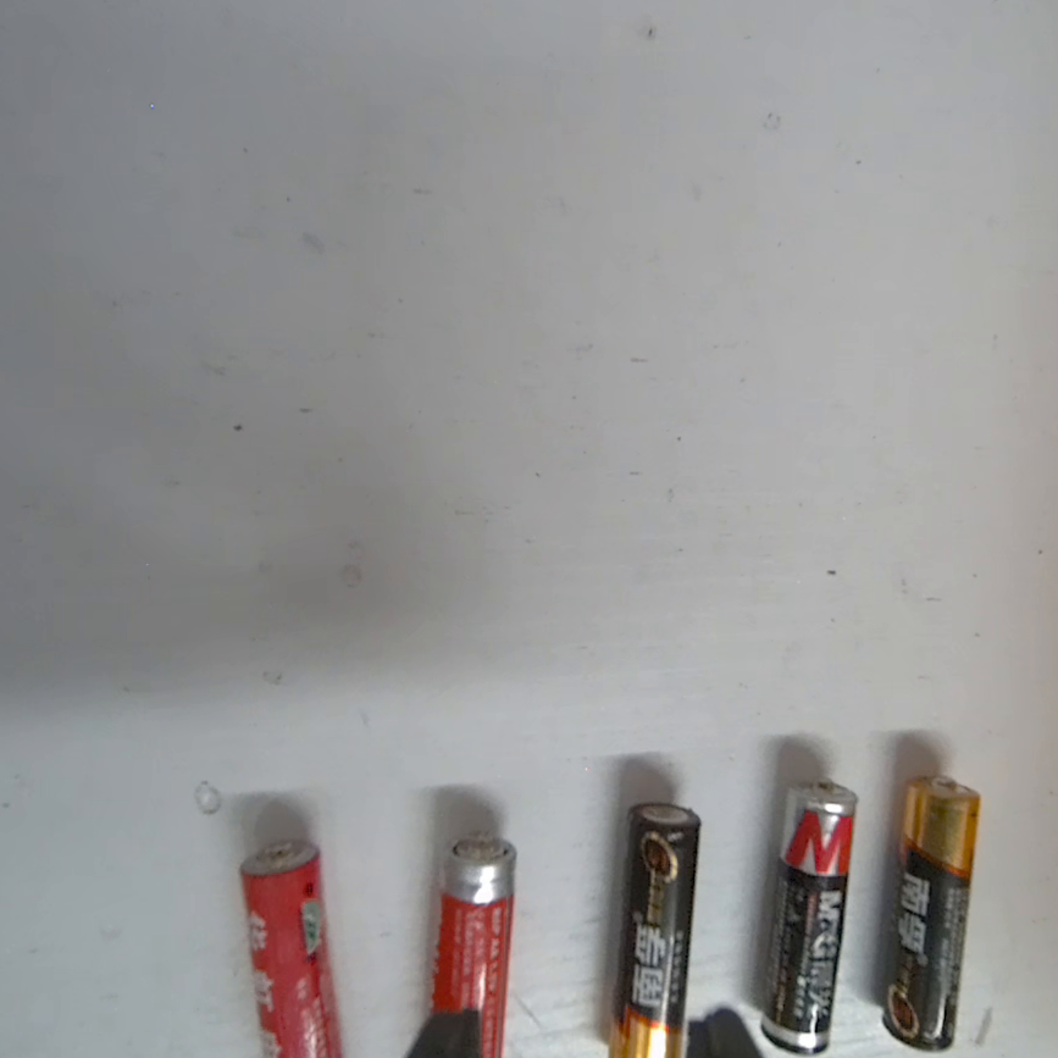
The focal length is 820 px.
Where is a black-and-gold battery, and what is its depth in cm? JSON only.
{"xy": [655, 951], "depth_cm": 15.1}
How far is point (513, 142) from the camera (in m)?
0.153
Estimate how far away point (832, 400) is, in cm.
16.7
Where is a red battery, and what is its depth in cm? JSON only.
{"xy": [474, 963], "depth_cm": 14.6}
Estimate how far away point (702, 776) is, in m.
0.165
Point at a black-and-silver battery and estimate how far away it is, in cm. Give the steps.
Location: (809, 925)
Edge pixels: (792, 1051), (825, 783)
Apparent size = sqrt((825 - 792)^2 + (1051 - 783)^2) = 270 px
Physical size: about 4.9 cm
Depth = focal length * physical size / apparent size = 820 * 4.9 / 270 = 14.9 cm
